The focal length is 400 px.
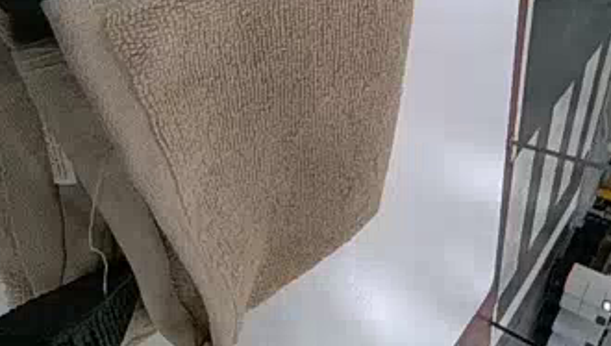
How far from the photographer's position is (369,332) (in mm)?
412

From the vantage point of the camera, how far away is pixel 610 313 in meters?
4.375

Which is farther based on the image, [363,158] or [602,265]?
[602,265]

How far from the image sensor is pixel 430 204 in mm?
420

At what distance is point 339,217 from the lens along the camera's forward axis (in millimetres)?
243

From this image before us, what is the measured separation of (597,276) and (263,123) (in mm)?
5532

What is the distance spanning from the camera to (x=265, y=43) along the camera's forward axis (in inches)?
6.52

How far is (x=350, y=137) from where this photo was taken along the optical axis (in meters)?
0.222

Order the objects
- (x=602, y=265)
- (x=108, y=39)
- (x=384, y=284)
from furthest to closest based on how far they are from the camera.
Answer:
(x=602, y=265), (x=384, y=284), (x=108, y=39)

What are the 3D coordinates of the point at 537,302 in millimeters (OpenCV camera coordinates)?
(2802, 1561, 4882)

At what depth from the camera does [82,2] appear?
0.385 feet

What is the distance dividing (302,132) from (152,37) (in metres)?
0.091

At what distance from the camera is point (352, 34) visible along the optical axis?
19.1 cm

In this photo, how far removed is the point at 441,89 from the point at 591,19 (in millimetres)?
3986

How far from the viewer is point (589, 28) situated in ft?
11.145

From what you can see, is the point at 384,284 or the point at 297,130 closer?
the point at 297,130

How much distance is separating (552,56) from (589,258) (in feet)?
9.369

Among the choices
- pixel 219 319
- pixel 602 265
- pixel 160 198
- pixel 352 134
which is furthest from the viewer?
pixel 602 265

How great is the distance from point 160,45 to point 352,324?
325mm

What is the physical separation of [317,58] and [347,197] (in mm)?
89

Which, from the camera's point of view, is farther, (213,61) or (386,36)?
(386,36)

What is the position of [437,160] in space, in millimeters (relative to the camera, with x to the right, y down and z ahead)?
(133, -13, 403)

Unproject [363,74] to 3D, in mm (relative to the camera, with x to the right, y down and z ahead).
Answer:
(30, -51, 206)
